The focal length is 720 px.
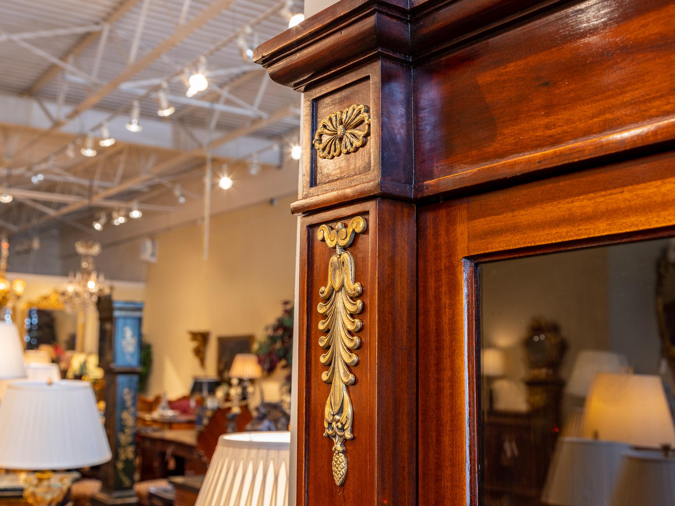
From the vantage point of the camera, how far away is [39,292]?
550 inches

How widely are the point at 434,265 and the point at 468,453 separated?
0.23 meters

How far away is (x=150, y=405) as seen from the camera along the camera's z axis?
11.3 meters

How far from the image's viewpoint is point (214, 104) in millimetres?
7968

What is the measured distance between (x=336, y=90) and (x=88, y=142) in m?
7.39

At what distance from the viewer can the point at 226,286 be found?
456 inches

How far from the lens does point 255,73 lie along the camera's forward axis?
25.8 feet

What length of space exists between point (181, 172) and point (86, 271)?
2.32m

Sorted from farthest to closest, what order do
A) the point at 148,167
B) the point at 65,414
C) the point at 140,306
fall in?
the point at 148,167, the point at 140,306, the point at 65,414

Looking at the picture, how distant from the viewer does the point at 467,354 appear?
2.87 feet

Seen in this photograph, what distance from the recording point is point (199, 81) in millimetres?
5222

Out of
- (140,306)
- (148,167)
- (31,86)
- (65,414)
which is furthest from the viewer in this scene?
(148,167)

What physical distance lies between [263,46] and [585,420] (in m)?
0.71

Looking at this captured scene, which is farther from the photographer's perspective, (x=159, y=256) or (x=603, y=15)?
(x=159, y=256)

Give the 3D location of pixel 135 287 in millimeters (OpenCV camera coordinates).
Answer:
(-4043, 693, 14468)

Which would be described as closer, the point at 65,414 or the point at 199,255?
the point at 65,414

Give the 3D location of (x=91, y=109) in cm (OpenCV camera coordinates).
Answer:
(-308, -180, 908)

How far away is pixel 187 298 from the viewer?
12.8 metres

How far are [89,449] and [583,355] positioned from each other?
2399 millimetres

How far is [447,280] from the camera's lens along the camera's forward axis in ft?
2.94

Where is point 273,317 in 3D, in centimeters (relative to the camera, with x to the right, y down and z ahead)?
(-90, 92, 1020)

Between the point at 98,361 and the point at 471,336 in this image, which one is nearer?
the point at 471,336

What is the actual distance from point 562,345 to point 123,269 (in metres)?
15.1
